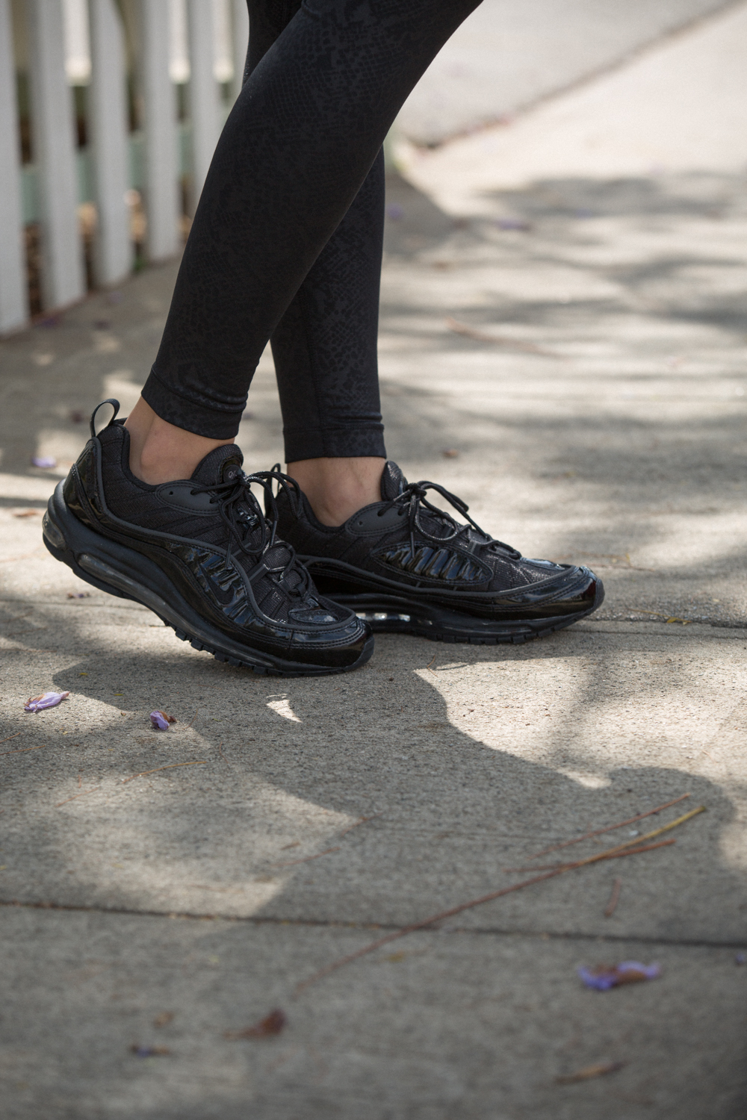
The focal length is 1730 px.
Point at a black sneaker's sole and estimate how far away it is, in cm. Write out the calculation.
Pixel: (158, 593)
Edges: (42, 526), (351, 671)
Size in the image = √((351 - 42)² + (671 - 526)²) = 341 px
Physical size ≈ 26.1 cm
Distance = focal length · physical size / size in the image = 1730 · 26.1 / 341 = 132.4 cm
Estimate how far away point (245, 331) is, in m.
1.256
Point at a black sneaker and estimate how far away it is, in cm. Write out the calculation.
Pixel: (432, 569)
Edges: (281, 522), (590, 613)
Size in the image = √((590 - 281)² + (613 - 522)²) = 322 px
Physical size ≈ 26.0 cm
Distance = focal length · physical size / size in the image = 1730 · 26.0 / 322 = 139.7 cm
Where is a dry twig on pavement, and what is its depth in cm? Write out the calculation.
Pixel: (497, 893)
Edges: (296, 987), (702, 809)
Size in the image = √((702 - 296)² + (987 - 809)²) = 443 px
Physical size ≈ 28.4 cm
Distance = focal length · physical size / size in the image = 1730 · 28.4 / 443 = 110.9 cm
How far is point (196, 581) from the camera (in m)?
1.309
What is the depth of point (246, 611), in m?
1.313
